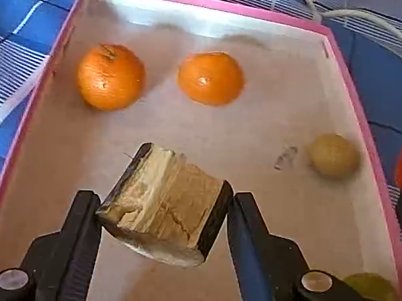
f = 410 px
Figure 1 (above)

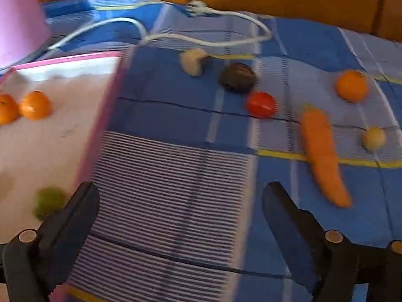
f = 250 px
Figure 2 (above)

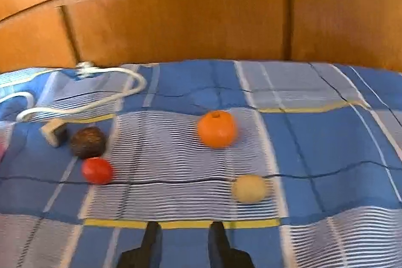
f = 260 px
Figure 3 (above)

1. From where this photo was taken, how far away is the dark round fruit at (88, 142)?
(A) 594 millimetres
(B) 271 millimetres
B
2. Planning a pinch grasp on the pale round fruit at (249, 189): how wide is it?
23 millimetres
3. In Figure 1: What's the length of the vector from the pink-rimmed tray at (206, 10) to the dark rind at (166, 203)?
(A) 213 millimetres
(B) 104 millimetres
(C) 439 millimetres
A
